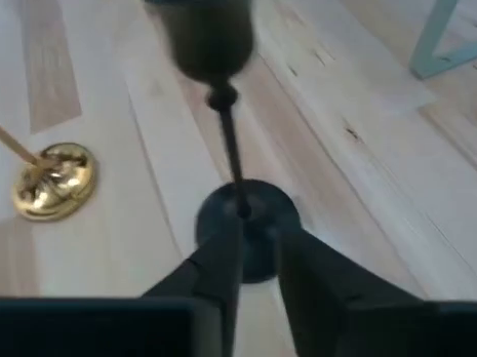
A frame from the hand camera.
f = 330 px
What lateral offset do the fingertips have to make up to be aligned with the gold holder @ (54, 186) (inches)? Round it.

left 5 inches

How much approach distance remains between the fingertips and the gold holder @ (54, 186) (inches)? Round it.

around 5 inches

